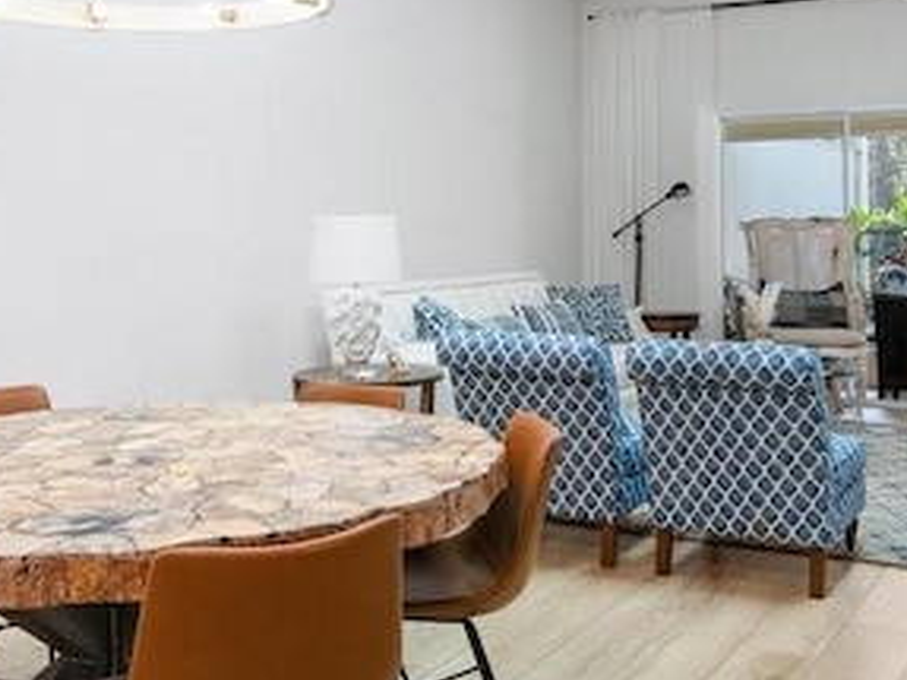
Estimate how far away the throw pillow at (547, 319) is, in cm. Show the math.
Opposite edges: (516, 315), (582, 319)
Actual span ≈ 37.6 cm
Span in pixels = √((582 - 516)² + (319 - 315)²) = 66 px
Focal length ≈ 1150 px
Distance = focal length · actual span / span in pixels = 1150 · 37.6 / 66 = 655.2 cm
